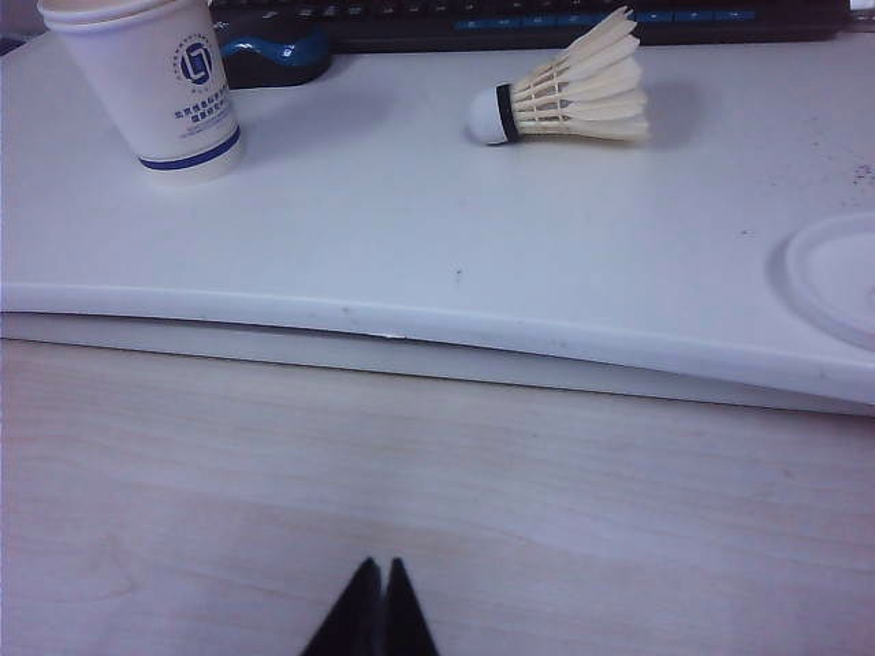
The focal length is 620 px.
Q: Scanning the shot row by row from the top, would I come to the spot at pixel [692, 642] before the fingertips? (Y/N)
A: N
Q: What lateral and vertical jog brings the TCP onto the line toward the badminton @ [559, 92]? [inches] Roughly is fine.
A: right 2 in and up 1 in
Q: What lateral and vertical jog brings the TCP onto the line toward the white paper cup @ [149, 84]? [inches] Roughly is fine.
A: left 5 in and up 1 in
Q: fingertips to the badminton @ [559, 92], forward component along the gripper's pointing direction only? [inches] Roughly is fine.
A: ~10 in
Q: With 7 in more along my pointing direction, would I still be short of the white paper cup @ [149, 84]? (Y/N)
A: Y
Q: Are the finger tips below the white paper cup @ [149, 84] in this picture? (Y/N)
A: Y
